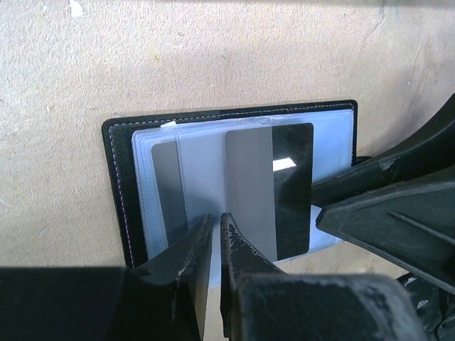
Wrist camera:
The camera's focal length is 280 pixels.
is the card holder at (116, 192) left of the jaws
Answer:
yes
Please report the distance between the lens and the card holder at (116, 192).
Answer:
approximately 5in
